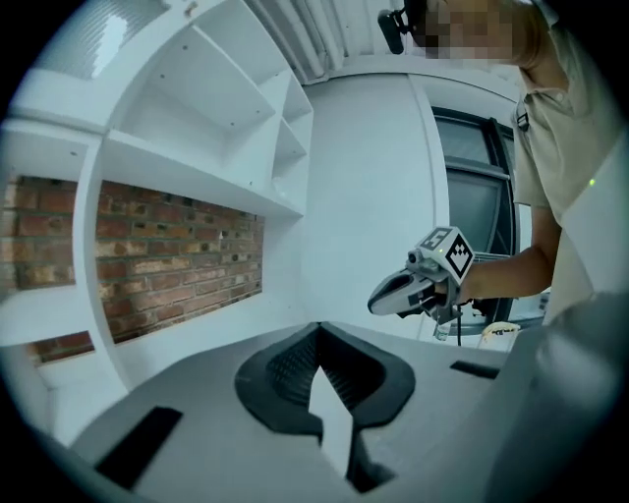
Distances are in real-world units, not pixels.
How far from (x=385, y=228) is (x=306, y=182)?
1.841ft

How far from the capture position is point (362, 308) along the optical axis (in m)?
0.937

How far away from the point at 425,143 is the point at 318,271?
3.926ft

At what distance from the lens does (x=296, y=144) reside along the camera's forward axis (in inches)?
24.00

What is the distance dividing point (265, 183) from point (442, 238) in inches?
18.79

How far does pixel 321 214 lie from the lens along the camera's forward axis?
1.010m

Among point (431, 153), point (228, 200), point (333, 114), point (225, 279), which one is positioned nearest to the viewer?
point (228, 200)

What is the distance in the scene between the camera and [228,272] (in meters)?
0.685

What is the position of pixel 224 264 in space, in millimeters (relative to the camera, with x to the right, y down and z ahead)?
(-450, 70, 662)

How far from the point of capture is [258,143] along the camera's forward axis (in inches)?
17.09

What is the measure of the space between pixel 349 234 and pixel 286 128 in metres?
0.691

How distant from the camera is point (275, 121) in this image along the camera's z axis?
16.62 inches

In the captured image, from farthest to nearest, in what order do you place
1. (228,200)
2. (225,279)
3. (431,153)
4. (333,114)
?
1. (333,114)
2. (431,153)
3. (225,279)
4. (228,200)

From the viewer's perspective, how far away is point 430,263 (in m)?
0.208

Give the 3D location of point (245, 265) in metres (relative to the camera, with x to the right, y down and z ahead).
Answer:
(-0.404, 0.087, 0.797)

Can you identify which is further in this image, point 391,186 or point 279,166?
point 391,186

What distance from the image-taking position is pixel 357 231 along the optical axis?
0.939 metres

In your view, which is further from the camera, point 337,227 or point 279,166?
point 337,227

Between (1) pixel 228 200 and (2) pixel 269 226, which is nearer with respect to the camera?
(1) pixel 228 200

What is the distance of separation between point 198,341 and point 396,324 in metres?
1.090

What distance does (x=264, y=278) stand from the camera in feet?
2.678

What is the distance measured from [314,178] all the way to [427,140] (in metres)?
0.880

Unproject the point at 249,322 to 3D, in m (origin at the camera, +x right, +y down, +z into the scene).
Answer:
(-0.316, 0.342, 0.626)
